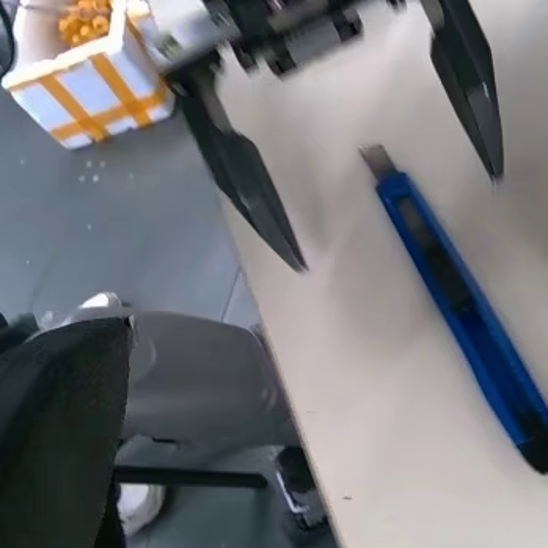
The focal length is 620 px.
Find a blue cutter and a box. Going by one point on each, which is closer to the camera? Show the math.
Blue cutter: pixel (511, 391), depth ≈ 20.3 cm
Box: pixel (88, 93), depth ≈ 130.4 cm
Depths: 20.3 < 130.4
Answer: blue cutter
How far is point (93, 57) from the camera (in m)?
1.218
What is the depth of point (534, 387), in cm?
20.0
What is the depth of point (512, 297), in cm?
22.5
